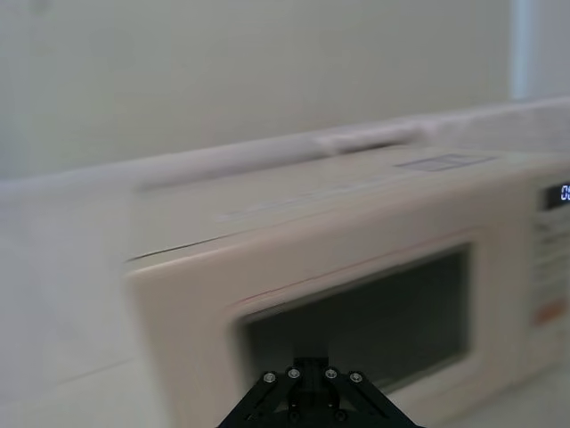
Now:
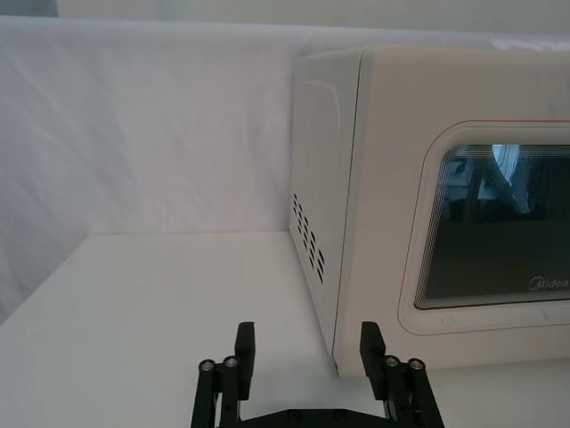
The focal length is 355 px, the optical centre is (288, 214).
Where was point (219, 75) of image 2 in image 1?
[61, 222]
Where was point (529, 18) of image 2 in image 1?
[350, 102]
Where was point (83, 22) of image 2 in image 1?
out of view
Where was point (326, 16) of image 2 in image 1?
[168, 136]
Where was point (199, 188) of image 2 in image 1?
[68, 332]
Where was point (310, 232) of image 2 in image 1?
hidden
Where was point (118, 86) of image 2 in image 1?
out of view
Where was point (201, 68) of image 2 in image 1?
[40, 220]
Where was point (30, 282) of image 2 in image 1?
out of view
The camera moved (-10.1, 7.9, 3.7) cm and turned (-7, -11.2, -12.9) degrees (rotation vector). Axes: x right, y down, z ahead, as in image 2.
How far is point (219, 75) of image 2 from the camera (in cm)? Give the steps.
In image 1: (61, 222)
Lens distortion: small
Without the rotation = (61, 222) rotated by (7, 11.2, 12.9) degrees = (155, 141)
Parallax in y = 141 - 75 = 66 px
Pixels from centre = 141 - 214 = -73 px
Depth = (focal length * move down - pixels from centre * move ahead) / parallax = (355 * 7.9 - (-73) * 3.7) / 66 = (2804.5 - (-270.1)) / 66 = 3074.6 / 66 = 46.6 cm
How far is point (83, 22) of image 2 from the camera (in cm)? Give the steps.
In image 1: out of view, so can't triangulate
Depth by eye ≈ 42.2 cm
